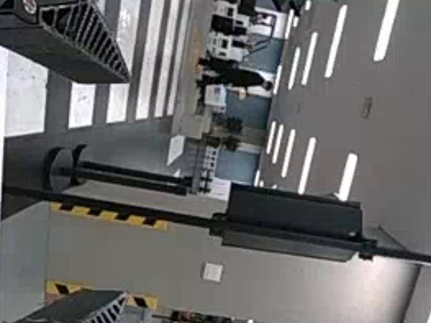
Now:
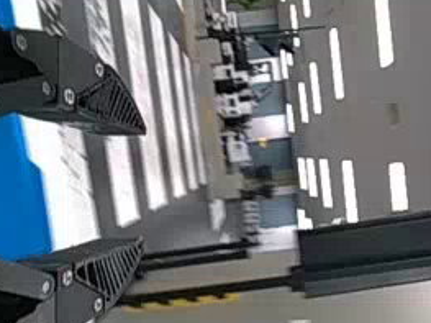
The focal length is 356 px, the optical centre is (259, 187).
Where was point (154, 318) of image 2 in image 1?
[81, 223]
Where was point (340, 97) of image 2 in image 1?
[327, 75]
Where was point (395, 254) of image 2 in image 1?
[311, 229]
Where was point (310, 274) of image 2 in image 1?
[231, 224]
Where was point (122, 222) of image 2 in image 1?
[71, 124]
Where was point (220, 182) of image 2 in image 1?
[187, 119]
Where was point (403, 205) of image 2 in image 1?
[345, 195]
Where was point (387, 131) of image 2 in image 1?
[356, 123]
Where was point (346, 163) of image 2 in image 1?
[312, 140]
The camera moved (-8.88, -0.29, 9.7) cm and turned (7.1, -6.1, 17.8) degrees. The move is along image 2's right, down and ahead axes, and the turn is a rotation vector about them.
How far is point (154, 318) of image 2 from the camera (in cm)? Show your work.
Same point in image 1: (81, 223)
Lens distortion: small
With the camera's turn undone = (81, 223) rotated by (-7.1, 6.1, -17.8) degrees = (147, 312)
Shift in x = 147 - 154 = -7 px, too small to triangulate
Depth by eye ≈ 235.1 cm
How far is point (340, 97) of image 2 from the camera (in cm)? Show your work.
Same point in image 1: (327, 75)
Lens distortion: small
With the camera's turn undone = (327, 75) rotated by (-7.1, 6.1, -17.8) degrees = (333, 99)
Shift in x = 333 - 340 = -7 px, too small to triangulate
Depth by eye ≈ 665.1 cm
